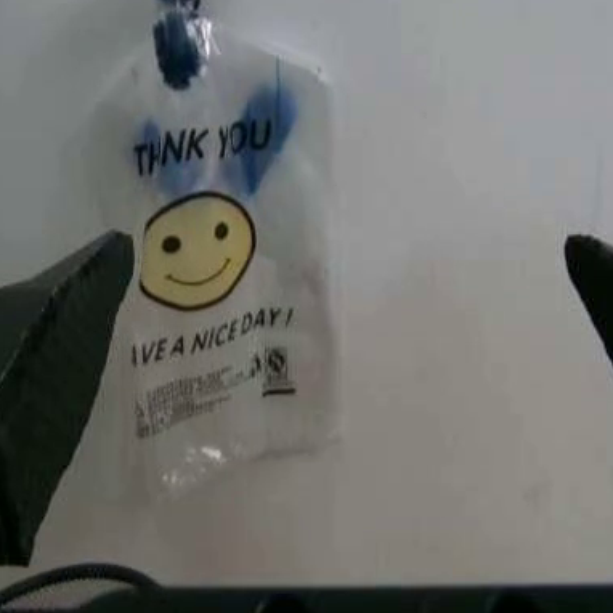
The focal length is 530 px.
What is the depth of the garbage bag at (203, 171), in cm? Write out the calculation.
Physical size ≈ 24.5 cm
Edge pixels: (100, 173), (329, 170)
Size in the image = √((329 - 100)² + (173 - 170)²) = 229 px
Depth = focal length × physical size / size in the image = 530 × 24.5 / 229 = 56.7 cm
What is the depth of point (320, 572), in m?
0.634
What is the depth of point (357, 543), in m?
0.622
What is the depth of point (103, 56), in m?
0.539
